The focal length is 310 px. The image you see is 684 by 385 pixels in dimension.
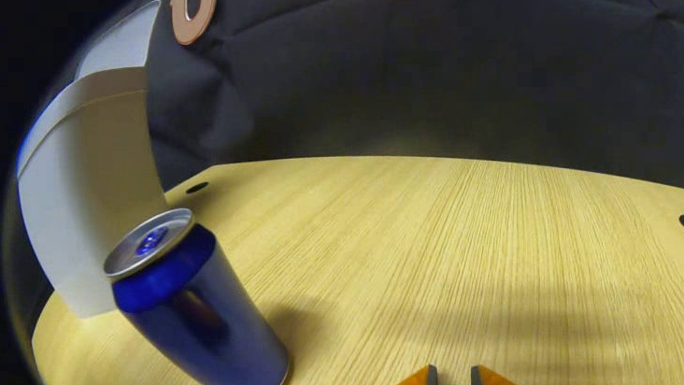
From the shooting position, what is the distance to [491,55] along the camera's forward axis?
29.8 centimetres

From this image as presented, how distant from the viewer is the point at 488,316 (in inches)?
5.93

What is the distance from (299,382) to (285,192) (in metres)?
0.301

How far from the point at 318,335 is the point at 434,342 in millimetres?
76

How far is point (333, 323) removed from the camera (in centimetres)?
18.0

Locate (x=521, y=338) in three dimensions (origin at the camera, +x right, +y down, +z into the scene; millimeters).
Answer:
(99, 94, 127)

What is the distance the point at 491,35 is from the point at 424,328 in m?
0.356

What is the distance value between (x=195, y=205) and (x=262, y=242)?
25.1 cm

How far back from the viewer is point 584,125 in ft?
0.923

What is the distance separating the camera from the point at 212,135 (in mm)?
631

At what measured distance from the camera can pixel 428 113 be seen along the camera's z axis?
391mm

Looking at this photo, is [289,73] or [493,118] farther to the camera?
[289,73]

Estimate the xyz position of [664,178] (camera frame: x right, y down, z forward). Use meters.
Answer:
(0.433, -0.060, 0.236)

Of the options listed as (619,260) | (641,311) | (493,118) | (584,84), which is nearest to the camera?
(641,311)

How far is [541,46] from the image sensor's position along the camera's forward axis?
0.257 meters

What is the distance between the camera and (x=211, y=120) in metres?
0.600

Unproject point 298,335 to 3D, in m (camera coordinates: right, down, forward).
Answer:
(-0.035, 0.102, 0.177)

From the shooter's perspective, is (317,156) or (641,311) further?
(317,156)

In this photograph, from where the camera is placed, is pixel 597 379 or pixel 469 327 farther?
pixel 469 327

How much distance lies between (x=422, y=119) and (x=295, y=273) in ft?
0.952

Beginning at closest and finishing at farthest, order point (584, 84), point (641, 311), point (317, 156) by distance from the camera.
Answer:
point (641, 311) < point (584, 84) < point (317, 156)

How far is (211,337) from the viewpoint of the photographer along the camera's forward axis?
0.110 metres

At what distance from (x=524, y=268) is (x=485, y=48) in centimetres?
29.4
